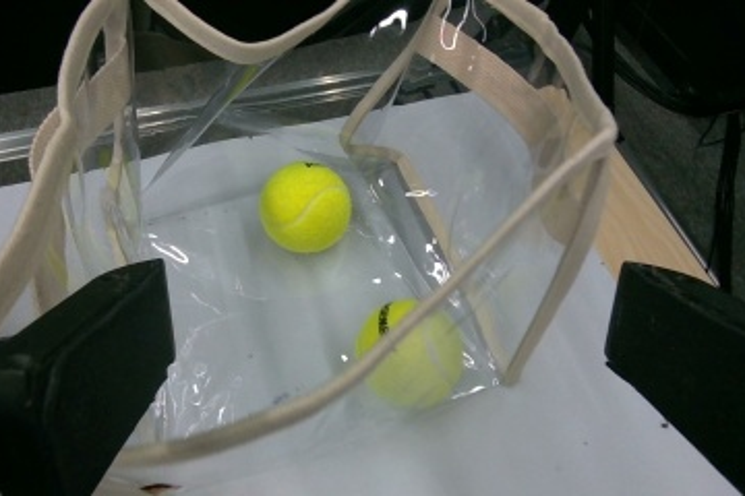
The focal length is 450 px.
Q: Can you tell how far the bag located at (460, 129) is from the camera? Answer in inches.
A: Estimated at 16.4 inches.
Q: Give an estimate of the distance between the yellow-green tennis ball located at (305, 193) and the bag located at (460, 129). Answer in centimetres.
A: About 17.7 centimetres.
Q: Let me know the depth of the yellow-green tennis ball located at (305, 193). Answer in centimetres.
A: That's 32.7 centimetres.
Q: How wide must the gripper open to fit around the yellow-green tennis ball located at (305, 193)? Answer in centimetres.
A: Something like 6.8 centimetres.
